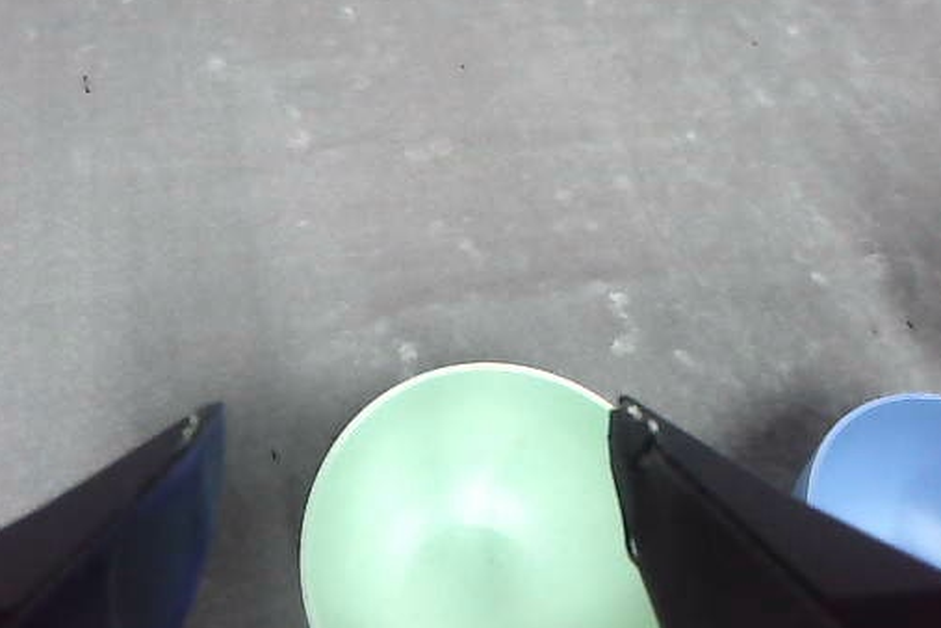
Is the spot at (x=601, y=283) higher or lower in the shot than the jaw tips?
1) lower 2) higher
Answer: 2) higher
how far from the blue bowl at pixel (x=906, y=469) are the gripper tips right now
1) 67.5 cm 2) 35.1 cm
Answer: 2) 35.1 cm
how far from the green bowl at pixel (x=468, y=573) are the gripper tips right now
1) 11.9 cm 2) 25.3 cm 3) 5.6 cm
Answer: 2) 25.3 cm
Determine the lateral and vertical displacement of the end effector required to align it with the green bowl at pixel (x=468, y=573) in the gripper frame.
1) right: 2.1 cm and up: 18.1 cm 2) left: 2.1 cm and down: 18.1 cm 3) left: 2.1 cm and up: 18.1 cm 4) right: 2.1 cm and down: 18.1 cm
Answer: 4) right: 2.1 cm and down: 18.1 cm
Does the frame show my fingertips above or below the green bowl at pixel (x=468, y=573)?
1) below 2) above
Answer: 2) above
